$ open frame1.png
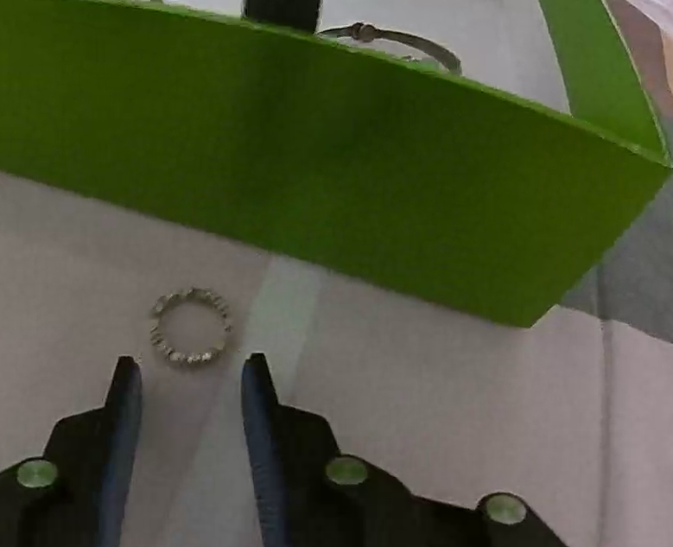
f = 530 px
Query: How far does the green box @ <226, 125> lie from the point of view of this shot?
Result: I'd estimate 113 mm.
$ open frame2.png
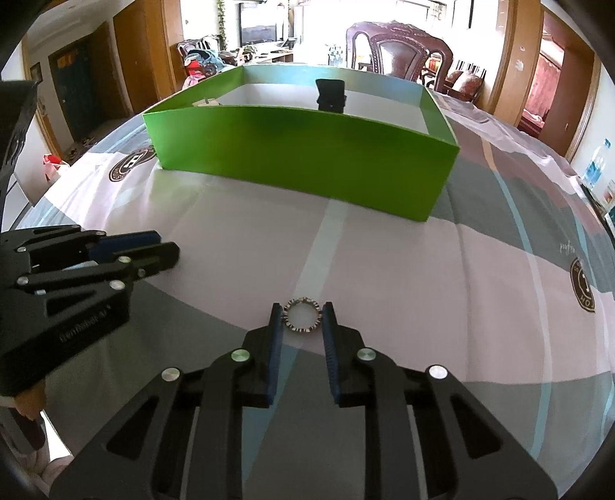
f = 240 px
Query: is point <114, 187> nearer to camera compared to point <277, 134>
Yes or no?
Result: No.
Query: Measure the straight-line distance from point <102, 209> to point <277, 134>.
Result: I get 215 mm.
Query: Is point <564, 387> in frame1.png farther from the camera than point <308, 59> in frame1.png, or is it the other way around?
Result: Point <564, 387> in frame1.png is further.
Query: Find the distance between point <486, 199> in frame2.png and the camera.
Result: About 207 mm from the camera.
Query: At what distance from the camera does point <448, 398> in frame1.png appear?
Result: Around 143 mm.
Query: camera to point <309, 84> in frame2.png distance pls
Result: Around 285 mm.
